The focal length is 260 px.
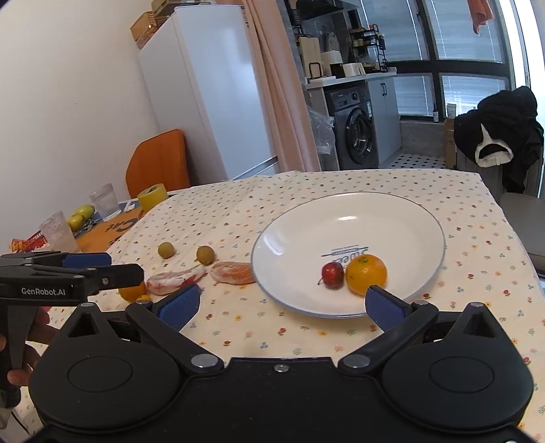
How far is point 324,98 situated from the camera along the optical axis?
1.465 metres

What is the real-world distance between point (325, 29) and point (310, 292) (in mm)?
2860

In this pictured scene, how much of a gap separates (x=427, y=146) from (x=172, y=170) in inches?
94.01

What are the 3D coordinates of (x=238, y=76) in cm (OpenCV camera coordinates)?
(-16.0, -66.9, 105.3)

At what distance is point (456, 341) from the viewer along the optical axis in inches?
2.07

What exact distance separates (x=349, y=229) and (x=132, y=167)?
1.328 meters

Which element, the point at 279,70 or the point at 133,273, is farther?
the point at 279,70

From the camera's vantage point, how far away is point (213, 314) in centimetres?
26.2

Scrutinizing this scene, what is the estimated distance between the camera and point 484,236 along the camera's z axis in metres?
0.237

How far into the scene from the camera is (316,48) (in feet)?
4.771

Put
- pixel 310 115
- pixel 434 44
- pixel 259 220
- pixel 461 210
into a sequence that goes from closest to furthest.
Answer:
pixel 461 210 < pixel 259 220 < pixel 310 115 < pixel 434 44

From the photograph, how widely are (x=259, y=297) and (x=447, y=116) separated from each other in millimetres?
2699

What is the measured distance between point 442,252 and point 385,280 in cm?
6.0

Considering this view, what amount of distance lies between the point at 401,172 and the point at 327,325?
0.358 m

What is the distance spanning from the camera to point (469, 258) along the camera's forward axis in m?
0.219

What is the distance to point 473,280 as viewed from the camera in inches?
7.64

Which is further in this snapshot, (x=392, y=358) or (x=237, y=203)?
(x=237, y=203)

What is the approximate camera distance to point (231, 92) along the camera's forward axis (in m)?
1.050

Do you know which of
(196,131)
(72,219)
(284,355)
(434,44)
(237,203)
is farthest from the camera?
(434,44)

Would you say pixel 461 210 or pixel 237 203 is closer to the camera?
pixel 461 210

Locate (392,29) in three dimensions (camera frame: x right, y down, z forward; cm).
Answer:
(121.9, -199.0, 190.2)

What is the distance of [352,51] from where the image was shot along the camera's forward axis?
2.228 metres

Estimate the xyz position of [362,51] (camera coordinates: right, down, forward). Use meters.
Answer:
(0.946, -1.826, 2.205)
